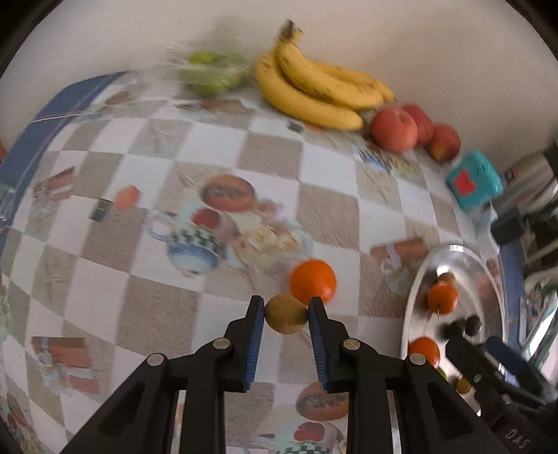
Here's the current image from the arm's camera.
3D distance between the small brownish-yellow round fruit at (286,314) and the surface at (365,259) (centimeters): 11.4
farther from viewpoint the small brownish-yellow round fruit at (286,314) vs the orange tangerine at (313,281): orange tangerine
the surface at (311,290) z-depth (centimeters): 14.6
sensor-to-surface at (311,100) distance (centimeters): 24.8
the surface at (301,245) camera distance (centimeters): 18.8
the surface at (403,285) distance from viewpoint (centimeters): 19.2
